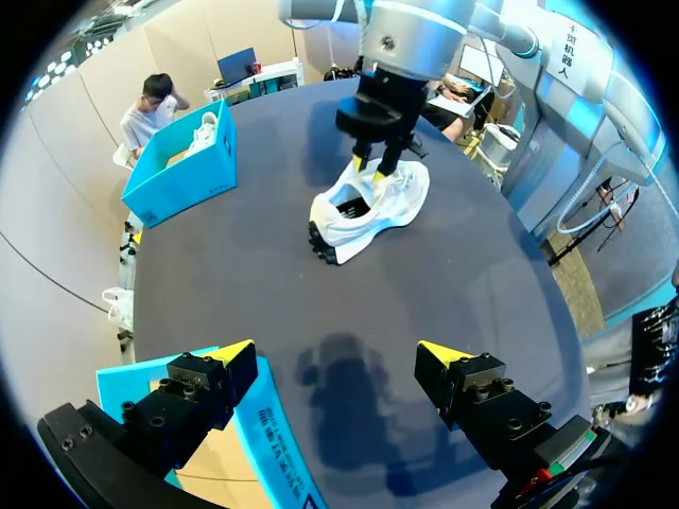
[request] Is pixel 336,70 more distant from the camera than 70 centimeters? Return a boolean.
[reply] true
